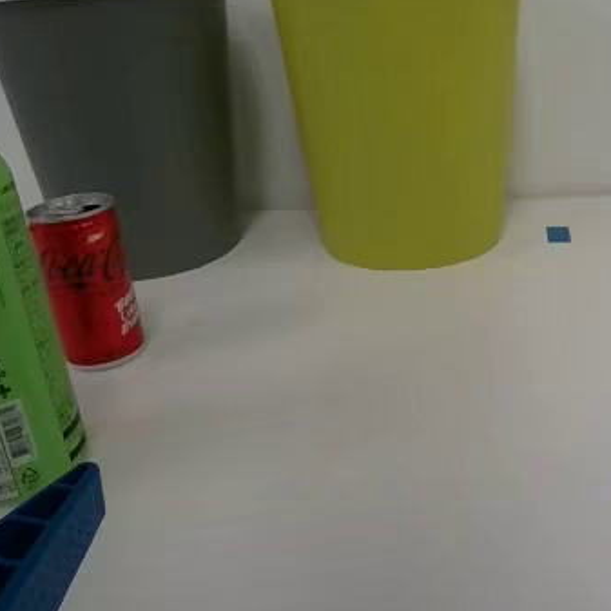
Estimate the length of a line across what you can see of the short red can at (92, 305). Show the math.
Physical span ~ 11.3 cm
Endpoints: (67, 196), (106, 367)
Span in pixels = sqrt((106 - 67)**2 + (367 - 196)**2) = 175 px
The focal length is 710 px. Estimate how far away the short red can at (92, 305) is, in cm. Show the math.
Depth = focal length * physical span / span in pixels = 710 * 11.3 / 175 = 45.8 cm
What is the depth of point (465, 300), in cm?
51.3
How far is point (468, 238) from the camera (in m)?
0.58
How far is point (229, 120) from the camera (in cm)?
62.5
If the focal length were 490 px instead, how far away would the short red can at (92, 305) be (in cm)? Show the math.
Depth = focal length * physical span / span in pixels = 490 * 11.3 / 175 = 31.6 cm
